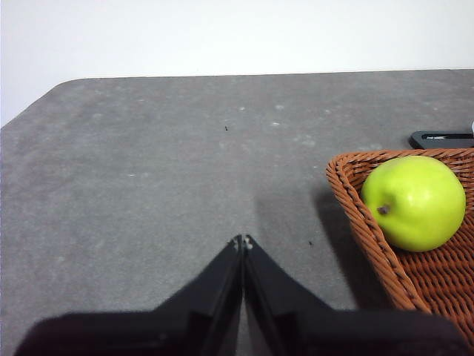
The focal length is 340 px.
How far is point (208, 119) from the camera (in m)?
0.55
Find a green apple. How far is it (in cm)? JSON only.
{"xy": [414, 202], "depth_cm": 23.6}
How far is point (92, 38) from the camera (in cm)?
69.2
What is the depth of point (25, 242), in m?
0.31
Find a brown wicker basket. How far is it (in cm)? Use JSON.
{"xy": [370, 230], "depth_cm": 22.5}
